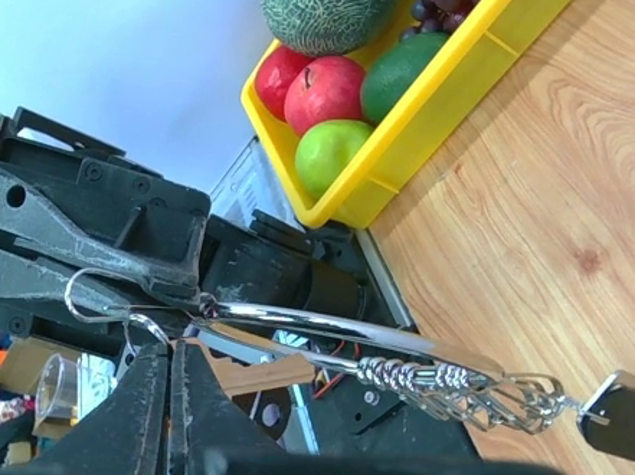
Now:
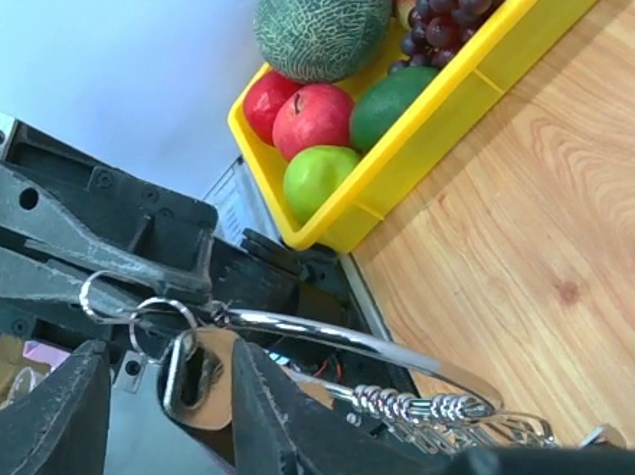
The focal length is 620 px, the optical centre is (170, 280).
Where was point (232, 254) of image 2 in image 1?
[241, 237]
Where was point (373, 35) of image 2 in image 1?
[383, 2]
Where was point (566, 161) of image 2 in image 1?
[585, 124]
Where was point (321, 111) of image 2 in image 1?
[332, 84]
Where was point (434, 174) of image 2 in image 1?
[449, 144]
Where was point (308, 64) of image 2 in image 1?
[317, 36]
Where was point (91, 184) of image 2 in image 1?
[80, 178]
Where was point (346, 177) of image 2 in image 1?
[357, 152]
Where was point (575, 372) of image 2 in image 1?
[595, 343]
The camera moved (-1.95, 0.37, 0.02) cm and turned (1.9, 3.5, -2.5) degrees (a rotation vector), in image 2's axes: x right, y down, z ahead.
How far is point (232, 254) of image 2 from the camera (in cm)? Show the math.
In image 1: (241, 237)
Lens distortion: small
Corrected for the turn = (241, 237) rotated by (-1.9, -3.5, 2.5) degrees = (204, 260)
Disparity in x = 204 - 232 = -28 px
Pixels from centre = 204 - 170 = 34 px
Depth = (focal length × move right - pixels from centre × move ahead) / disparity = (620 × (-1.95) - 34 × 0.02) / (-28) = (-1209 - 0.68) / (-28) = -1209.68 / (-28) = 43.2 cm
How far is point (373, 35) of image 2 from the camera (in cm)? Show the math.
In image 1: (383, 2)
Lens distortion: small
Corrected for the turn = (383, 2) rotated by (-1.9, -3.5, 2.5) degrees = (350, 40)
Disparity in x = 350 - 373 = -23 px
Pixels from centre = 350 - 170 = 180 px
Depth = (focal length × move right - pixels from centre × move ahead) / disparity = (620 × (-1.95) - 180 × 0.02) / (-23) = (-1209 - 3.6) / (-23) = -1212.6 / (-23) = 52.7 cm
